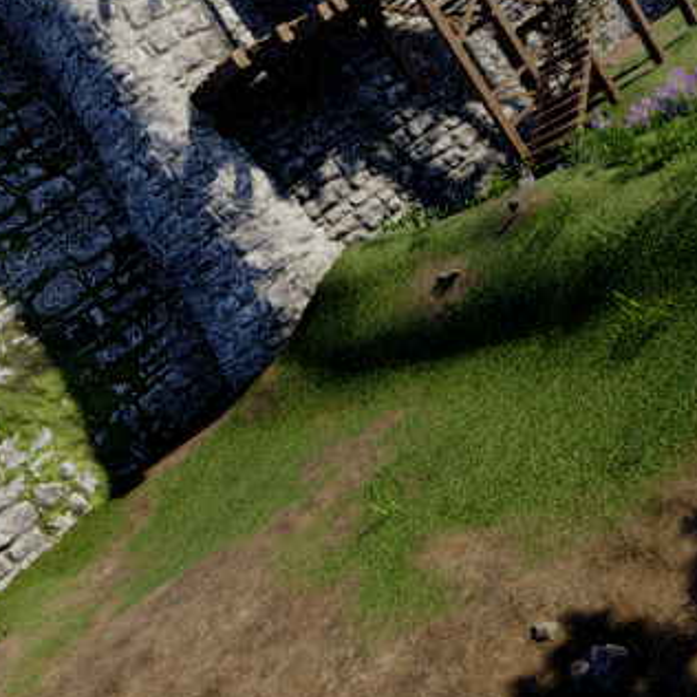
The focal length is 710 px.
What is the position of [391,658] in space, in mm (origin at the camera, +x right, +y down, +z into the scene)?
(362, 2548, 6034)

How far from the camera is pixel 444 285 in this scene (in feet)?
38.6

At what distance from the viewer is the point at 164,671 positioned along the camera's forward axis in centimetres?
814

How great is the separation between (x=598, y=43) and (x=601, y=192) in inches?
753

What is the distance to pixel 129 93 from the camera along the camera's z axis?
14329mm

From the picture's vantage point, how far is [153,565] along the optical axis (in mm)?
11912

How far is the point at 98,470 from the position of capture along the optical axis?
15.8m

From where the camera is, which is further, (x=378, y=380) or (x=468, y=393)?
(x=378, y=380)

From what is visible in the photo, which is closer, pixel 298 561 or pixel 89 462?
pixel 298 561

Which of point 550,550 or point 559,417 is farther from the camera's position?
point 559,417

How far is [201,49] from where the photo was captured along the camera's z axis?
15.4m

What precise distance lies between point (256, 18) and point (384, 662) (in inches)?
809

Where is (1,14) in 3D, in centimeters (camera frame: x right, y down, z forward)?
(-766, -742, 1526)

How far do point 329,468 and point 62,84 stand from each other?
10409 mm

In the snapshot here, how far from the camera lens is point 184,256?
1533 cm

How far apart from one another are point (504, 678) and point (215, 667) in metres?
3.68

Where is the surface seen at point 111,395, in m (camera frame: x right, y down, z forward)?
(-5.37, 1.02, 16.21)

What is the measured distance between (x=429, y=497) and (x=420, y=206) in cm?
1123

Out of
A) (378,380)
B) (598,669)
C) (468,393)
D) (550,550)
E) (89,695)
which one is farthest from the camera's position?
(378,380)

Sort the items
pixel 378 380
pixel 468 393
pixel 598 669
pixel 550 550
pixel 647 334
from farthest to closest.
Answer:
1. pixel 378 380
2. pixel 468 393
3. pixel 647 334
4. pixel 550 550
5. pixel 598 669

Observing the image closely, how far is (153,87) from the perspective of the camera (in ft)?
47.5

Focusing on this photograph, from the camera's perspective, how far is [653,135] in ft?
35.9

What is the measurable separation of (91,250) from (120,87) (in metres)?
3.97
